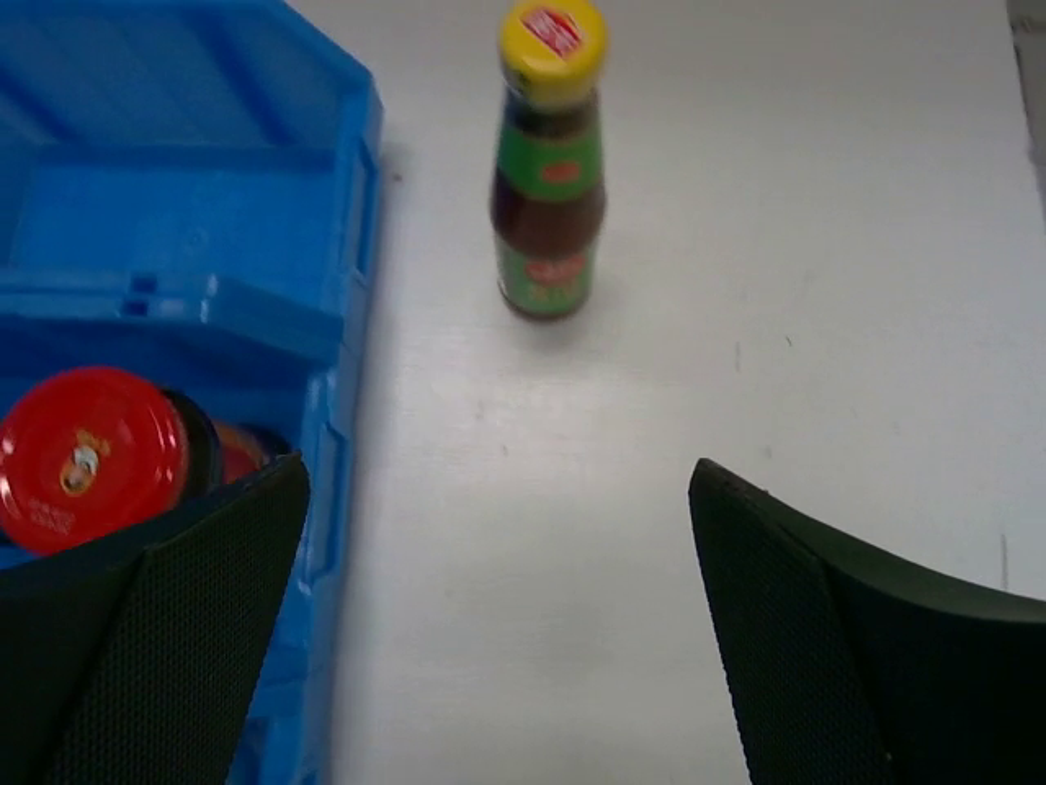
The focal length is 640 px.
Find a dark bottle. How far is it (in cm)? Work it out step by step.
Pixel: (549, 197)
Endpoints: (498, 158), (602, 159)
Span in the image = √((602 - 498)² + (159 - 158)²) = 104 px
Physical span ≈ 3.9 cm
Distance = focal length · physical span / span in the image = 640 · 3.9 / 104 = 24.0 cm
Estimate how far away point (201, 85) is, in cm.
33.8
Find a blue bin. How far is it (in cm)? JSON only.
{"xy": [190, 179], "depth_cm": 39.0}
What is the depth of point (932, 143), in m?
0.388
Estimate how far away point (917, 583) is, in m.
0.079
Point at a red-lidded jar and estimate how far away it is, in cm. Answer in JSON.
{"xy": [103, 450], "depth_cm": 21.3}
